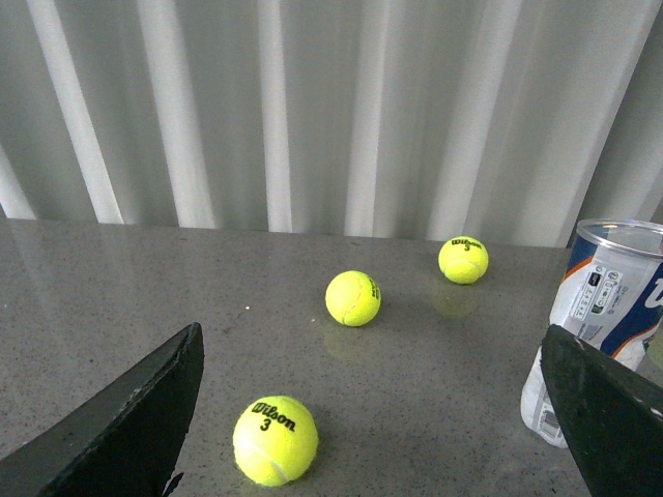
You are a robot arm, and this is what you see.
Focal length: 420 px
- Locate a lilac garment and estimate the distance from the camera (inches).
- I can't spot any lilac garment.
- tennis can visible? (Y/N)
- Y
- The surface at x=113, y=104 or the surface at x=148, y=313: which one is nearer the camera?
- The surface at x=148, y=313
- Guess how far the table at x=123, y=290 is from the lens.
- 22in
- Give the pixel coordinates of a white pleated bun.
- I can't find the white pleated bun in this picture.
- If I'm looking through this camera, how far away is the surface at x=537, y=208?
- 27in
